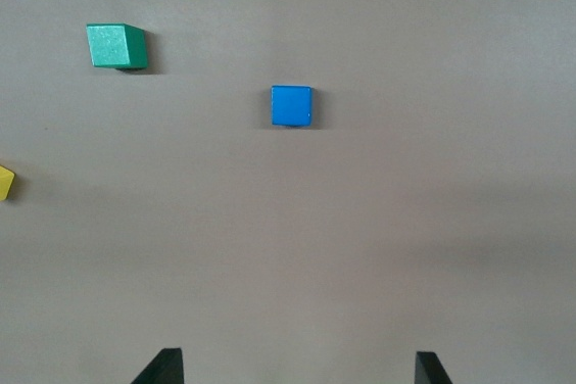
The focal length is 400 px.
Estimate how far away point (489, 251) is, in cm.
61.8
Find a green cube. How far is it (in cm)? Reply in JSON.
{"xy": [116, 45], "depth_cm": 48.9}
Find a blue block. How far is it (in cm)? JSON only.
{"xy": [289, 99], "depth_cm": 51.0}
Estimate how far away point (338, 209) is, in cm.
60.1
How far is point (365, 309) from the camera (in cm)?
65.2
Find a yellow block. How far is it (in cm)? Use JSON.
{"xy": [5, 174], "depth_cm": 58.0}
